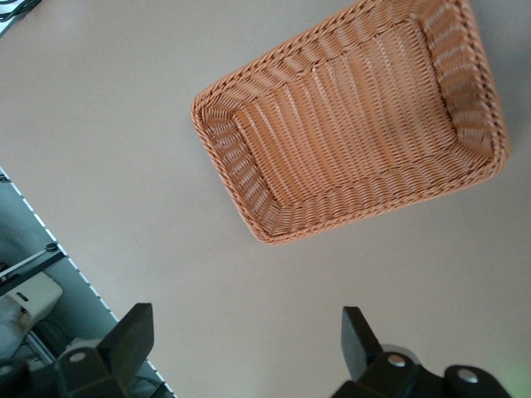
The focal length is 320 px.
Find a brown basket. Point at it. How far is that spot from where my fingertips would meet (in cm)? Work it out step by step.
Where the fingertips would meet: at (247, 324), depth ≈ 16.4 cm
Brown basket: at (369, 116), depth ≈ 43.8 cm
Ahead = object depth - fingertip depth = 43.8 - 16.4 = 27.4 cm
Right of the fingertips ≈ 14.9 cm
Down from the fingertips ≈ -18.0 cm
Total distance = sqrt(ahead^2 + right^2 + down^2) = sqrt(27.4^2 + 14.9^2 + (-18.0)^2) = 36.0 cm
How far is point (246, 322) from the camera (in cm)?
64.7
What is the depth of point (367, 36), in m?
0.397
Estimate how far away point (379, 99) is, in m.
0.427
